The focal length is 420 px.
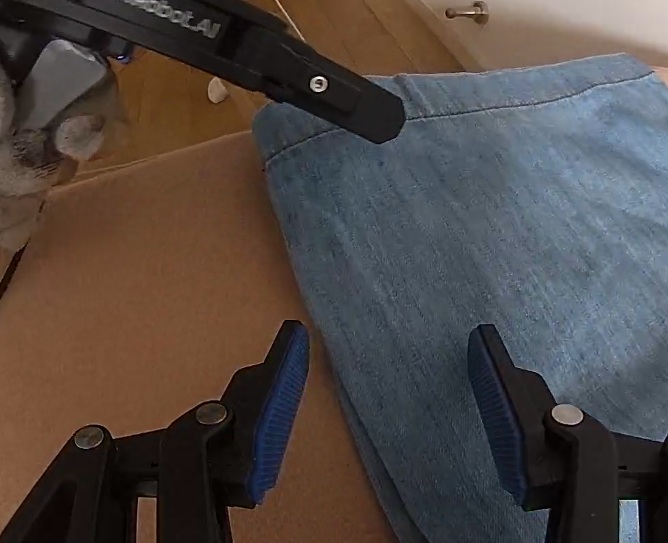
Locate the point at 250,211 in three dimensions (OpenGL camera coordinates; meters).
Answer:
(-0.032, 0.022, -0.157)

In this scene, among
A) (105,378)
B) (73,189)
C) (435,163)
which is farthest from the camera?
(73,189)

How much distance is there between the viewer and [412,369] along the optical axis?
120mm

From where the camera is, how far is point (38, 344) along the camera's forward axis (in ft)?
0.449

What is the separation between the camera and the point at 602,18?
39.3cm

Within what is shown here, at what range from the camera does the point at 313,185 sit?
0.151m

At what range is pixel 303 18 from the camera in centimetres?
90.4

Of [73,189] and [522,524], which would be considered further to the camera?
[73,189]

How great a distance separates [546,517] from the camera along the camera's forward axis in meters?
0.093

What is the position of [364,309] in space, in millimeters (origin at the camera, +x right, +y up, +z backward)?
(9, -12, -130)

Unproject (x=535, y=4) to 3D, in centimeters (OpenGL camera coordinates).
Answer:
(30.4, 41.0, -50.5)

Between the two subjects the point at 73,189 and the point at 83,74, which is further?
the point at 73,189

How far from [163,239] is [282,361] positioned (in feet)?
0.273

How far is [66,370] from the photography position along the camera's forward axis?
5.19 inches

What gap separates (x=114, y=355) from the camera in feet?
0.439

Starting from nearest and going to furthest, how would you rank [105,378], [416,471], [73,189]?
[416,471], [105,378], [73,189]

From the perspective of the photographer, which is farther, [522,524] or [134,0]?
[522,524]

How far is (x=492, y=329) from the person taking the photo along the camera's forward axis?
105 mm

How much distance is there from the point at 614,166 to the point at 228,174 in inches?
6.36

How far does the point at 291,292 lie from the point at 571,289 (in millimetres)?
93

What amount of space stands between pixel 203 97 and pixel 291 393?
762mm

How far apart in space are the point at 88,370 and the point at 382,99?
0.134 metres

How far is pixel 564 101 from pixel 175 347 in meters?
0.194
